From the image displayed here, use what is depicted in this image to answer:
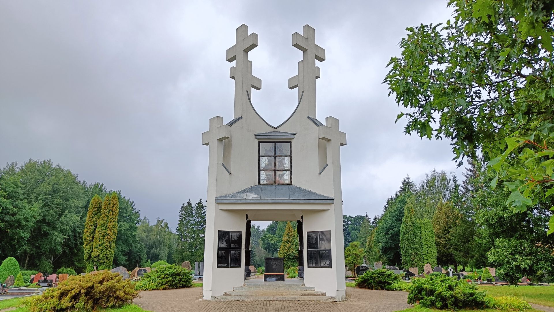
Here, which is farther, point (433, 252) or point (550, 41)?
point (433, 252)

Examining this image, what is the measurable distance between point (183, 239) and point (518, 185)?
4447 centimetres

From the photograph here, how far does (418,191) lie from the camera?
3909 cm

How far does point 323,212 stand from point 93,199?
84.5 feet

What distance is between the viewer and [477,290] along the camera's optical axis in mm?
10344

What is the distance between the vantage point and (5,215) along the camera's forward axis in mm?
26219

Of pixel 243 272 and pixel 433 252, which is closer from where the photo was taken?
pixel 243 272

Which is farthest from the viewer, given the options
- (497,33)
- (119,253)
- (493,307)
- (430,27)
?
(119,253)

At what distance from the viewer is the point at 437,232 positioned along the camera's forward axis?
30766 millimetres

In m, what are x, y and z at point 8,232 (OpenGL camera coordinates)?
(-20.55, -5.87, -26.98)

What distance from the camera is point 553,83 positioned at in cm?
471

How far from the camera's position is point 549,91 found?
4680 millimetres

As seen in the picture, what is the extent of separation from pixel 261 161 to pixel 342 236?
183 inches

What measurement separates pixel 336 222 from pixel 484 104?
8305 mm

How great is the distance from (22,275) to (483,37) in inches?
1015

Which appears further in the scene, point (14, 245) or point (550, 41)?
point (14, 245)

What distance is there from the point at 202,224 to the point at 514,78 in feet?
139

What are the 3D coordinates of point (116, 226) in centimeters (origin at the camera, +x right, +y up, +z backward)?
(-1440, -628, -3158)

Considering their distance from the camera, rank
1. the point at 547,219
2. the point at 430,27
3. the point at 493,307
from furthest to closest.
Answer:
the point at 547,219 → the point at 493,307 → the point at 430,27

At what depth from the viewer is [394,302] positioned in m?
11.5

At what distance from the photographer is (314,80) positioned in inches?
623

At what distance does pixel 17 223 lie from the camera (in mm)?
27219

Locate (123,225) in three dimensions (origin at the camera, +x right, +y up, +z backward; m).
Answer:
(-16.68, -7.56, -38.22)
